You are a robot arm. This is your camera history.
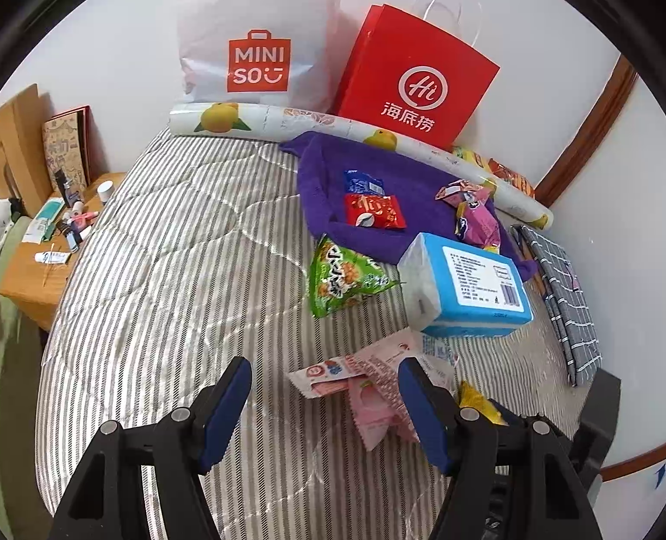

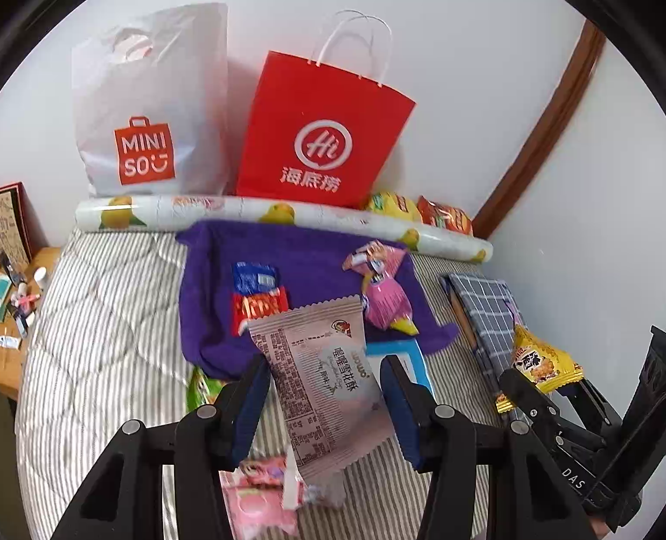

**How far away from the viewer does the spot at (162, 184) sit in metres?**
The z-distance from the camera to the spot at (162, 184) is 0.306 meters.

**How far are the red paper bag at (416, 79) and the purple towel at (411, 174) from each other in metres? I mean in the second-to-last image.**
distance from the red paper bag at (416, 79) to the purple towel at (411, 174) is roughly 0.168 meters

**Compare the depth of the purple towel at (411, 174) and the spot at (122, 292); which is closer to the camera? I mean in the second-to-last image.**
Between the purple towel at (411, 174) and the spot at (122, 292), the one closer to the camera is the spot at (122, 292).

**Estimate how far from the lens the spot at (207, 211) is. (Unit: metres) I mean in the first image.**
Relative to the camera, the spot at (207, 211) sits at a depth of 0.262 meters.

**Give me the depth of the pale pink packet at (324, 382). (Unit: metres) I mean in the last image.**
Seen from the camera, the pale pink packet at (324, 382) lies at a depth of 0.100 meters.

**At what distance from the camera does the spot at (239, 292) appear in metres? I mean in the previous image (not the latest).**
Judging by eye, the spot at (239, 292) is 0.220 meters from the camera.

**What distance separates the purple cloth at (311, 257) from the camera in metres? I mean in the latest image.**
The purple cloth at (311, 257) appears at a camera distance of 0.415 meters.

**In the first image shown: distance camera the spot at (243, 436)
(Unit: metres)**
The estimated depth of the spot at (243, 436) from the camera is 0.153 meters.

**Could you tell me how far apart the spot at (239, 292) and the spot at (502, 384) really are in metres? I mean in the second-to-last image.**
The estimated distance from the spot at (502, 384) to the spot at (239, 292) is 0.302 meters.

